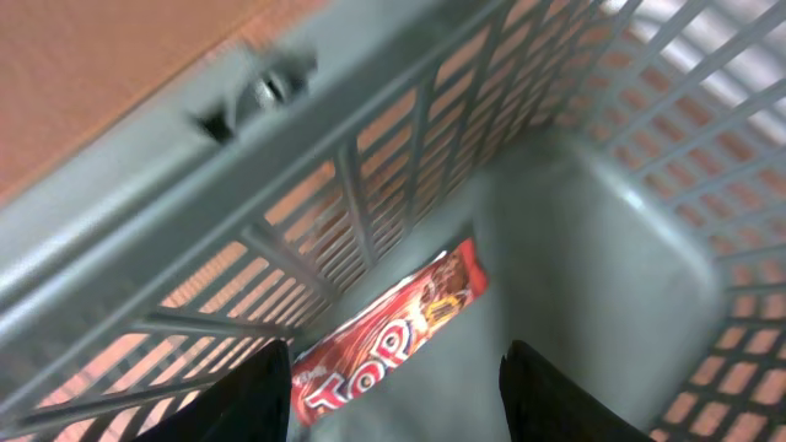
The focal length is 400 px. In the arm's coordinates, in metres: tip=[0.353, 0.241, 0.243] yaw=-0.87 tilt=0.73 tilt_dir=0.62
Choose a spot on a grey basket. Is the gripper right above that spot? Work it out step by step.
Grey basket: pixel (566, 124)
Going straight down, the gripper lands at: (371, 341)
Gap right in the picture: about 0.163 m
Gap up in the picture: about 0.183 m
Picture right, in the arm's axes = (cos(yaw), sin(yaw)) = (cos(-0.87), sin(-0.87)) = (0.645, -0.764)
Picture up, in the arm's axes = (-sin(yaw), cos(yaw)) = (0.764, 0.645)
Move = gap right * picture right + gap up * picture up = 0.163 * (0.645, -0.764) + 0.183 * (0.764, 0.645) = (0.245, -0.006) m
Goal = tip + move = (0.353, 0.241) + (0.245, -0.006) = (0.598, 0.235) m
Distance to move = sqrt(0.245^2 + (-0.006)^2) = 0.245 m
Lined up (within 0.02 m)? 0.245 >= 0.02, so no
